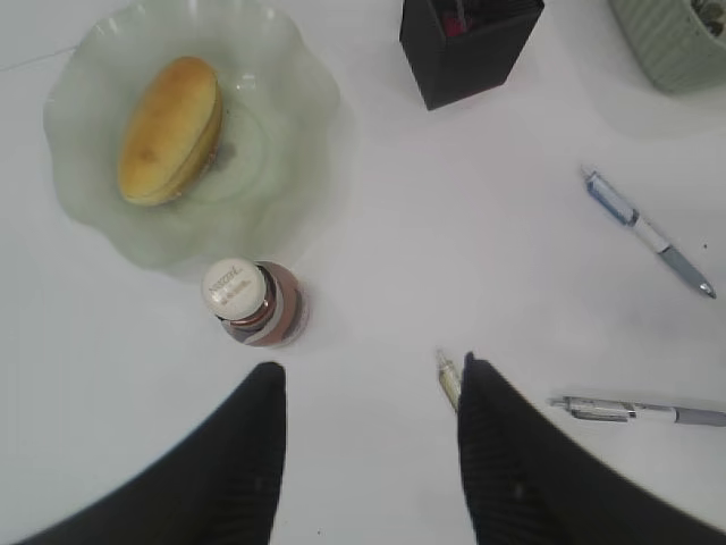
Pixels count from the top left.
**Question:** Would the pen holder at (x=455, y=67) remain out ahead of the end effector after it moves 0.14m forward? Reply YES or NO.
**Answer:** YES

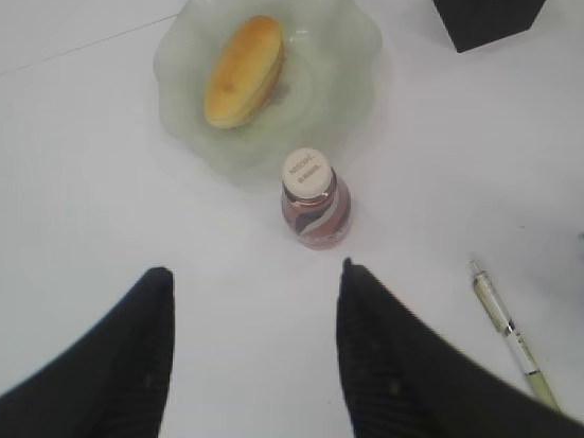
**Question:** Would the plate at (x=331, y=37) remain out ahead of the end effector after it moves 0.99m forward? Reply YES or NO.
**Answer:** NO

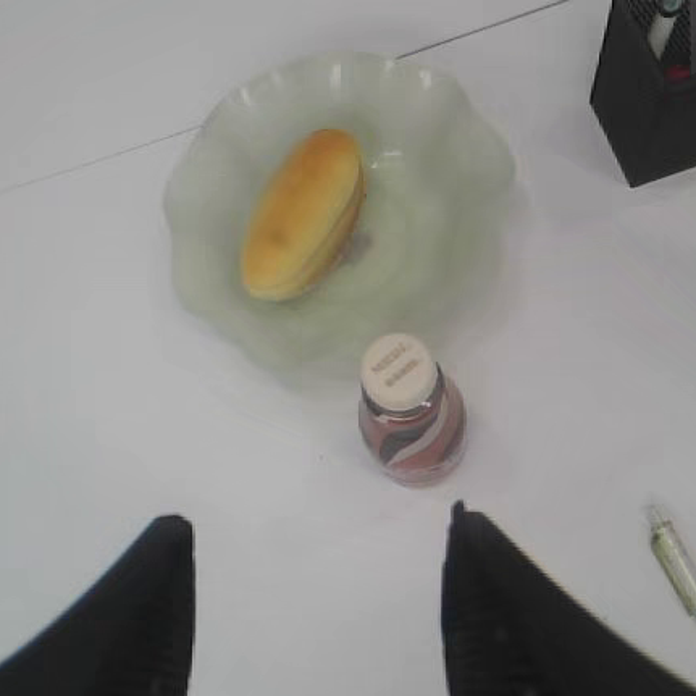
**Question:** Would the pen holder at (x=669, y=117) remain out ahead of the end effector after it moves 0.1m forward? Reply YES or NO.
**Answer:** YES

